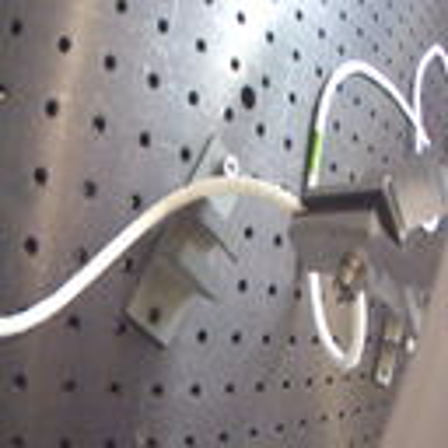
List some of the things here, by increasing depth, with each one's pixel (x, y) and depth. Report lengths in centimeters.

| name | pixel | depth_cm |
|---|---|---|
| gray plastic bracket | [176, 271] | 17.9 |
| white cable | [341, 75] | 25.8 |
| gray plastic bracket | [393, 330] | 31.4 |
| white cable | [435, 54] | 37.2 |

